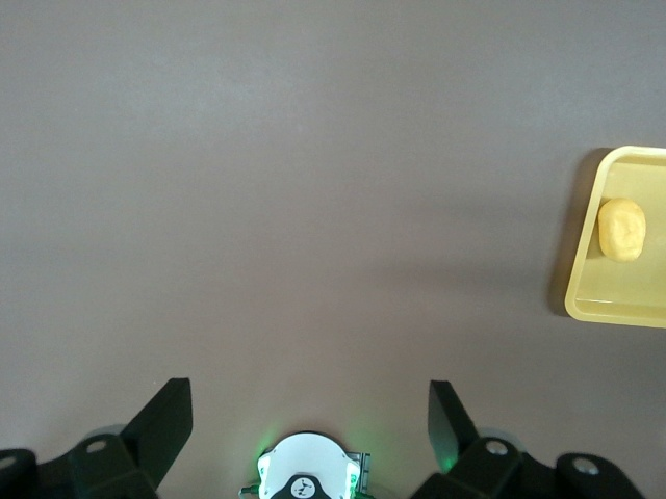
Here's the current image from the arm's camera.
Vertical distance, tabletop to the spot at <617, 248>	38 millimeters.
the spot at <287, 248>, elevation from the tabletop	0 millimeters.
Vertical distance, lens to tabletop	591 millimeters.
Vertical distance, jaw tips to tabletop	450 millimeters.
